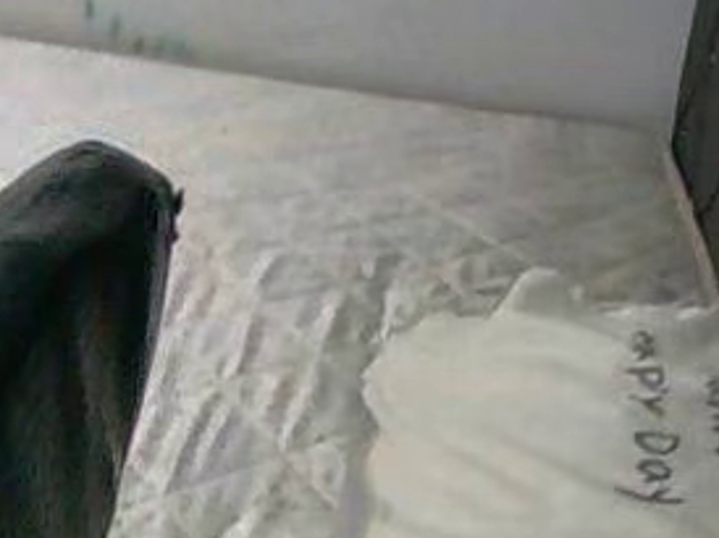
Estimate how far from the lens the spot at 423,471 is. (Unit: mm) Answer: 576 mm.
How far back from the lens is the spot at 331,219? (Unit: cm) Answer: 113.7 cm.
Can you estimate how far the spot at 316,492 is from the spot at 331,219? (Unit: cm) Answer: 42.9 cm.
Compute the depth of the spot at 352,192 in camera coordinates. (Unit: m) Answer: 1.196 m.
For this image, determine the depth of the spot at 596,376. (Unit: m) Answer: 0.609 m.
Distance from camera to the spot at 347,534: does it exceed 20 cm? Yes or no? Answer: Yes.
